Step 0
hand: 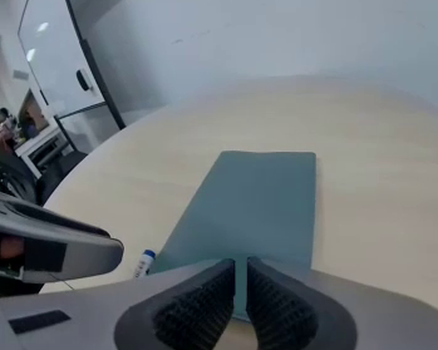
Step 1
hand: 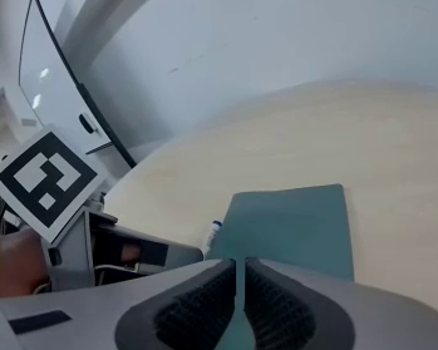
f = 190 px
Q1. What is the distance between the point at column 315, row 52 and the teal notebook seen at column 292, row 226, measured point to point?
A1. 64.0cm.

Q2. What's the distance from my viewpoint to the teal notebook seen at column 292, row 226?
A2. 20.7cm.

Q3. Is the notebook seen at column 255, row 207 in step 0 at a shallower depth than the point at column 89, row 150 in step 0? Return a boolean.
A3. True

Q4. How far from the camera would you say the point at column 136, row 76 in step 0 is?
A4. 116.6cm.

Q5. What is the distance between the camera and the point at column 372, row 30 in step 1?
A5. 39.1cm.

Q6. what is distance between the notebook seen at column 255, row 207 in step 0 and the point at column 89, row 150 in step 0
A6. 325.7cm.

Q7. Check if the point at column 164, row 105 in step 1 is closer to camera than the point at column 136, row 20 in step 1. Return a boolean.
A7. False

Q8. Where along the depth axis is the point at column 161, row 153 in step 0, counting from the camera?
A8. 43.4cm.

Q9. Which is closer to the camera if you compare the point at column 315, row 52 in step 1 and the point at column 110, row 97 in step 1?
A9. The point at column 315, row 52 in step 1.

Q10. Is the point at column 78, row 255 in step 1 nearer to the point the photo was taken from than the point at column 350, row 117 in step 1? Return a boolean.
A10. True

